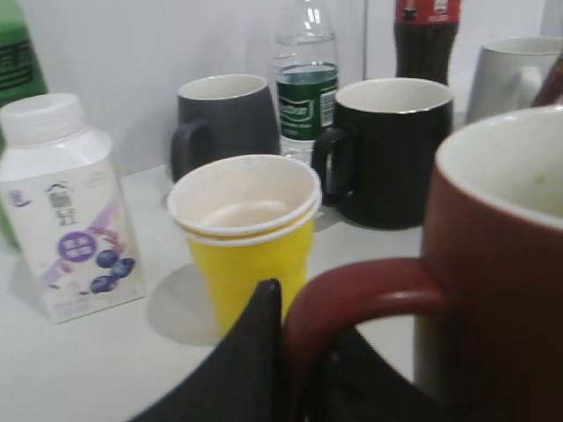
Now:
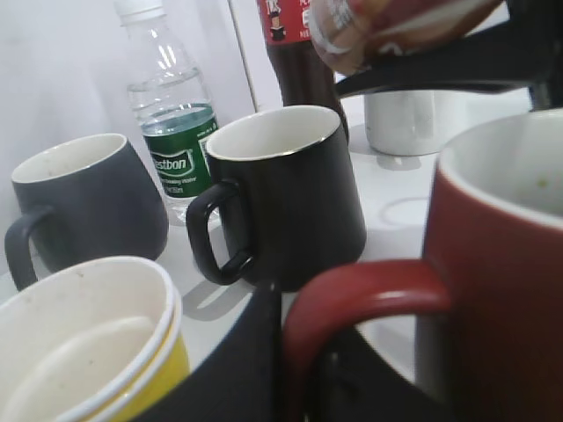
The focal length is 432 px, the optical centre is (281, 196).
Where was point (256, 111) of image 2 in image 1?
[364, 81]
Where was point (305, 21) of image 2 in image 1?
[436, 7]
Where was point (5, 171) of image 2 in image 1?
[162, 91]
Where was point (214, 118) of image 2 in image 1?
[336, 78]
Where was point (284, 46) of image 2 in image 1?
[412, 26]
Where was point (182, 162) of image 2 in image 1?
[304, 109]
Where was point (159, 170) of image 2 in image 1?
[282, 113]
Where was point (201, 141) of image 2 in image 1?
[322, 95]
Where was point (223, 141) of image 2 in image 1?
[350, 94]
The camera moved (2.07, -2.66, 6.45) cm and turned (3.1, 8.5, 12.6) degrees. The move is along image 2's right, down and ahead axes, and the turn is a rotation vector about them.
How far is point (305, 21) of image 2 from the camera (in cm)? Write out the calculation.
Match in image 1: (436, 7)
Lens distortion: small
Corrected for the turn = (436, 7) rotated by (-3.1, -8.5, -12.6) degrees = (325, 19)
Parallax in x = 325 - 305 = 20 px
Pixels from centre = 325 - 281 = 44 px
Depth = (focal length * move right - pixels from centre * move ahead) / parallax = (432 * 2.07 - 44 * 6.45) / 20 = (894.24 - 283.8) / 20 = 610.44 / 20 = 30.5 cm
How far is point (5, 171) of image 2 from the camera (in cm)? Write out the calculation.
Match in image 1: (162, 91)
Lens distortion: small
Corrected for the turn = (162, 91) rotated by (-3.1, -8.5, -12.6) degrees = (73, 147)
Parallax in x = 73 - 5 = 68 px
Pixels from centre = 73 - 281 = -208 px
Depth = (focal length * move right - pixels from centre * move ahead) / parallax = (432 * 2.07 - (-208) * 6.45) / 68 = (894.24 - (-1341.6)) / 68 = 2235.84 / 68 = 32.9 cm
